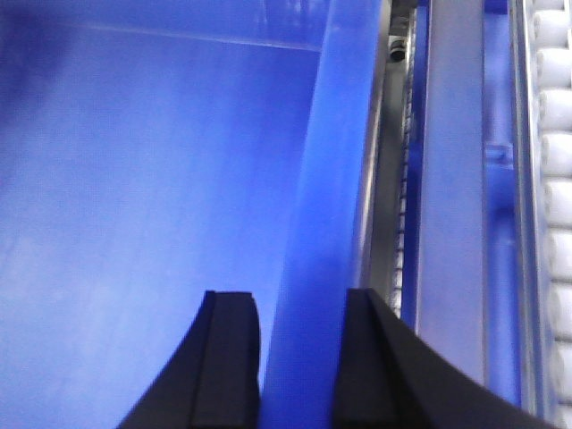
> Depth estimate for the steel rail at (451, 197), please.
About 26.4 cm.
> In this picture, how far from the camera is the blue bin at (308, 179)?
About 16.0 cm.
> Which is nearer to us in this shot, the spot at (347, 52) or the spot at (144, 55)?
The spot at (347, 52).
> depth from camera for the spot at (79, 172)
About 29.5 cm.
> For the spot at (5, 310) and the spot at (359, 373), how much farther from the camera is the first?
About 12.4 cm.
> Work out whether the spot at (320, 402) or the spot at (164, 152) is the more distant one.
The spot at (164, 152).
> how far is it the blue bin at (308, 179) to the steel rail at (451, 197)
About 13.9 cm.
